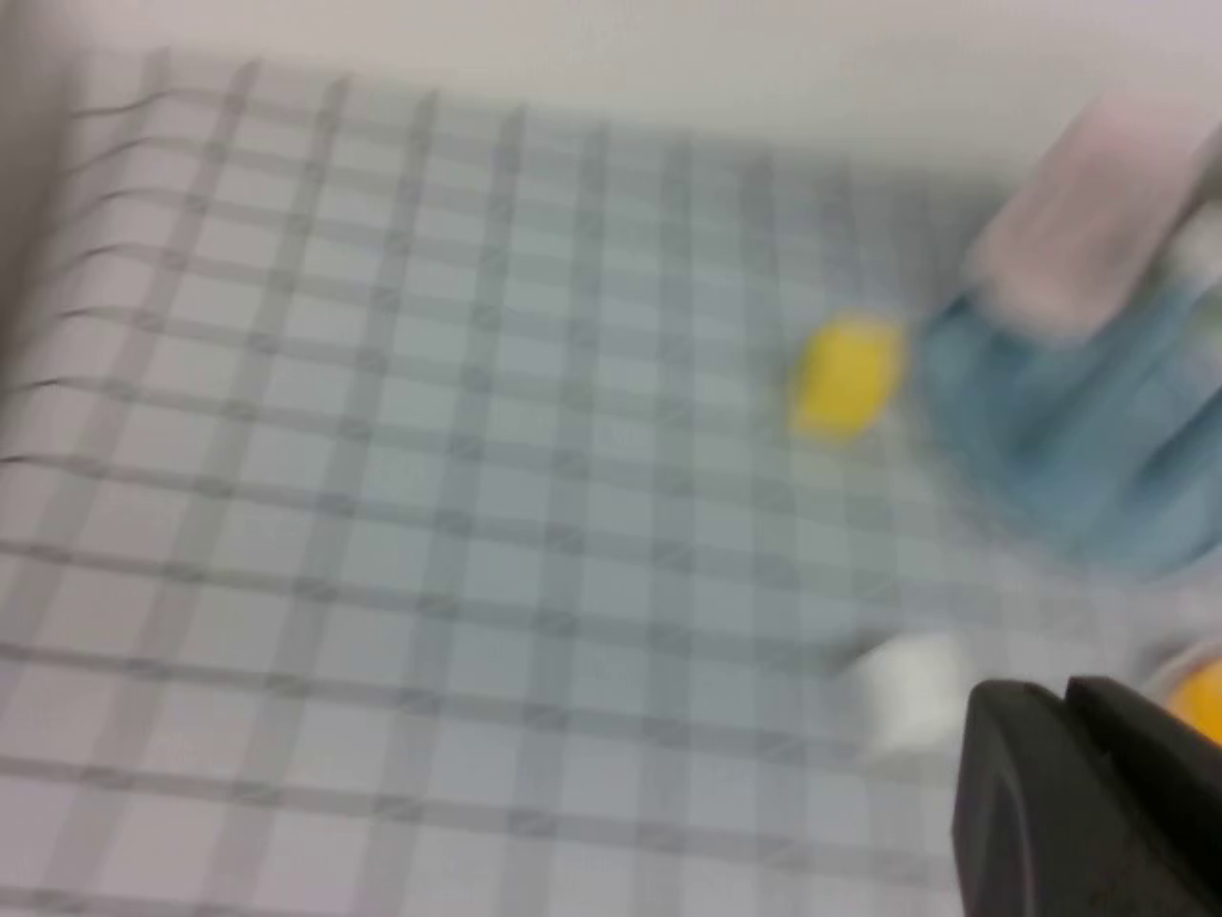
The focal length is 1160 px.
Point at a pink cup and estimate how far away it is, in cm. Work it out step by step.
Position in the image: (1089, 232)
Opposite edges: (1040, 162), (1154, 255)
Apparent size = √((1154 - 1040)² + (255 - 162)²) = 147 px
Actual size ≈ 7.1 cm
Distance = focal length × actual size / apparent size = 1160 × 7.1 / 147 = 56.0 cm
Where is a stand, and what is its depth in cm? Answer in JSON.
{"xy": [1089, 451], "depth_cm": 64.4}
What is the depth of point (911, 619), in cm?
58.2
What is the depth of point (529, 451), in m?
0.59
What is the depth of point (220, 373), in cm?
56.9
